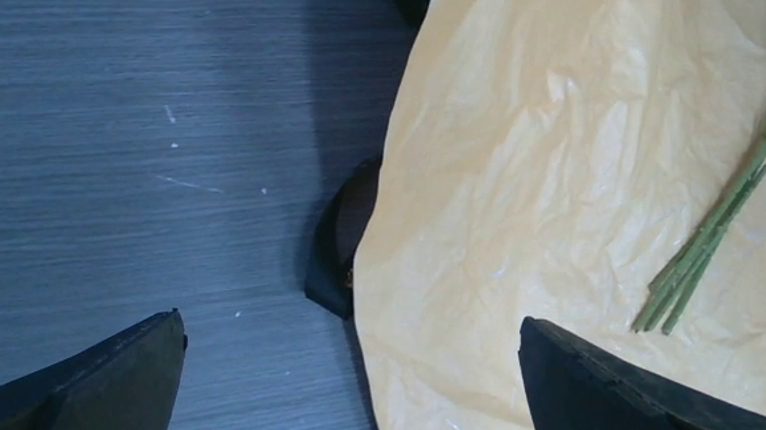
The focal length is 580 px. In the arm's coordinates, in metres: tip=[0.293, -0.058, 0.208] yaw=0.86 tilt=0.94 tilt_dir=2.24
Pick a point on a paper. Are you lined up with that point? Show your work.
Paper: pixel (593, 89)
Where the gripper would land, going straight down: (268, 297)
Error right in the image: about 0.193 m
Error up in the image: about 0.127 m
Image right, in the arm's axes = (cos(yaw), sin(yaw)) = (cos(0.86), sin(0.86)) = (0.652, 0.758)
Image up, in the arm's axes = (-sin(yaw), cos(yaw)) = (-0.758, 0.652)
Move = error right * image right + error up * image up = 0.193 * (0.652, 0.758) + 0.127 * (-0.758, 0.652) = (0.030, 0.229) m
Target = tip + move = (0.293, -0.058) + (0.030, 0.229) = (0.323, 0.171) m
Length of the move = sqrt(0.030^2 + 0.229^2) = 0.231 m
Lined up (within 0.02 m)? 0.231 >= 0.02, so no
